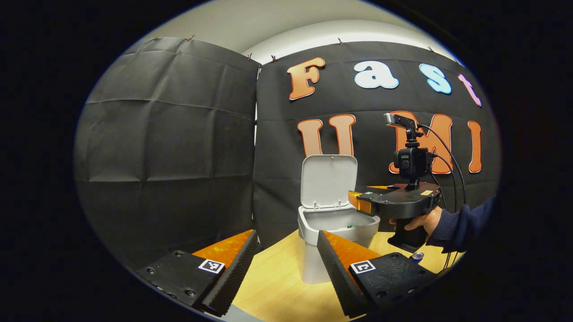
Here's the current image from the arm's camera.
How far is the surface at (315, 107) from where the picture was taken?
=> 0.751 m.
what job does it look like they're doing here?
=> it looks like someone is using hand-held grippers to work with the open bin, maybe to put something in it.
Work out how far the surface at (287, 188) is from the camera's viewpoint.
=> 0.876 m.
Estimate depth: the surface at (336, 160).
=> 0.468 m.
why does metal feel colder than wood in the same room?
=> metal conducts heat away from your skin faster than wood does, so it feels colder.
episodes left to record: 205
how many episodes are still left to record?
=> there are 205 episodes left to record.
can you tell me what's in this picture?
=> a fisheye view of a light wooden table with an open grey bin on it, a hand holding a gripper device on the right, and black curtains behind with big colourful letters on them.
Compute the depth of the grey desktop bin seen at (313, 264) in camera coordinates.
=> 0.323 m.
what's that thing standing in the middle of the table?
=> a small grey bin with its lid open
